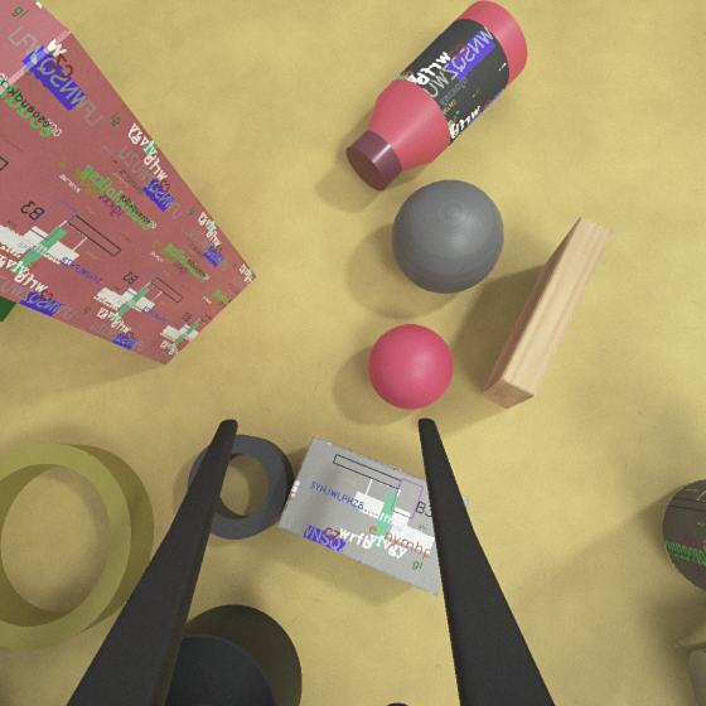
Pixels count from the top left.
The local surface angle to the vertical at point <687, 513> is 0 degrees.
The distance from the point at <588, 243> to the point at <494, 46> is 12.3cm.
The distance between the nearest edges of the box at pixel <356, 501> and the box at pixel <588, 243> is 5.0cm.
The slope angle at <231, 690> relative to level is 0 degrees.
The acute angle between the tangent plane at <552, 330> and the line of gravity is 90 degrees.
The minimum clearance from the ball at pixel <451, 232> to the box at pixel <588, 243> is 2.4cm.
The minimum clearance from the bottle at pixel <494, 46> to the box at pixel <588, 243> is 8.2cm.
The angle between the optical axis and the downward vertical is 13 degrees.
